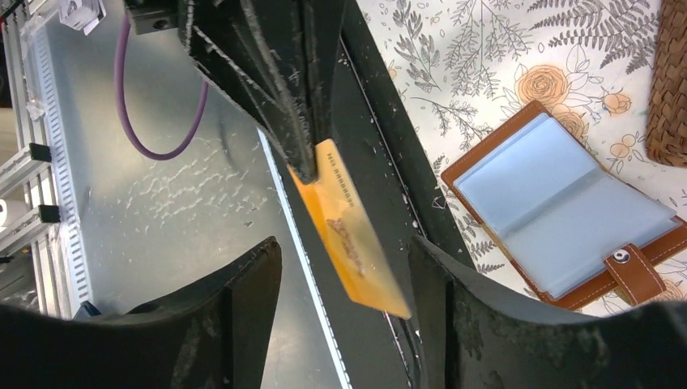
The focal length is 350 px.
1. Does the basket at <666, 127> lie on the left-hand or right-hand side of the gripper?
right
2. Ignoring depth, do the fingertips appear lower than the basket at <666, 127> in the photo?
yes
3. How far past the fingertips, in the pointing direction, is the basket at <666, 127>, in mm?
109 mm
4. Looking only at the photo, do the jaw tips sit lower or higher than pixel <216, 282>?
higher
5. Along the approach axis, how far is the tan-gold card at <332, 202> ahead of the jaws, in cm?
2.2 cm
